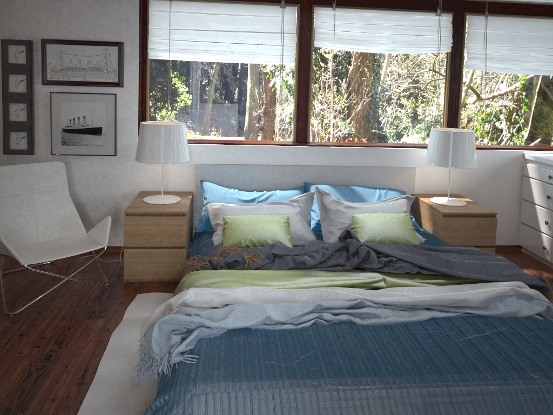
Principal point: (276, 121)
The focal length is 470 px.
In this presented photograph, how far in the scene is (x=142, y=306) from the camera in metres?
2.92

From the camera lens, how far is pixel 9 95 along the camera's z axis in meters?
3.66

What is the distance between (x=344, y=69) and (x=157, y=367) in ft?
9.28

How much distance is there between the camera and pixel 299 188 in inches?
152

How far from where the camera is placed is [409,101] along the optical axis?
165 inches

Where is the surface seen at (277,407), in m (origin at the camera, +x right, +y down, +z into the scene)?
(0.00, 1.02, 1.68)

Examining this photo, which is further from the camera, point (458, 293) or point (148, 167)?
point (148, 167)

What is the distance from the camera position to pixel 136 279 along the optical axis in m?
3.31

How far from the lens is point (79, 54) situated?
3706 mm

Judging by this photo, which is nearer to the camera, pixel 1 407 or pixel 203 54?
pixel 1 407

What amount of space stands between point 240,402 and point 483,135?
11.2ft

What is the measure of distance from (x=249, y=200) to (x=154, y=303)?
1023 mm

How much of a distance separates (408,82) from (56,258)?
3.06 m

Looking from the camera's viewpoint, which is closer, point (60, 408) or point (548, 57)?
point (60, 408)

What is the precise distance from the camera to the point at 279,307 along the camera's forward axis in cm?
223

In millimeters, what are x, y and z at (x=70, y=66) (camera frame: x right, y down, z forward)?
(-1623, -435, 3712)

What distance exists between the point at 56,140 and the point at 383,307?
2.79 m

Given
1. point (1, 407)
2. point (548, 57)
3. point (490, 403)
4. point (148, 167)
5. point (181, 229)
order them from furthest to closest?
point (548, 57), point (148, 167), point (181, 229), point (1, 407), point (490, 403)

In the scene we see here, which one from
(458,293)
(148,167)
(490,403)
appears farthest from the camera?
(148,167)

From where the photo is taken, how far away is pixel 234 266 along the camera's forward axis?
2757 mm

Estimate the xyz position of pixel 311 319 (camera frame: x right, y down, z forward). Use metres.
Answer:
(0.16, 0.92, 2.19)

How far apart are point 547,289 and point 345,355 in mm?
1278

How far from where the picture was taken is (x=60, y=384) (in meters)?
2.18
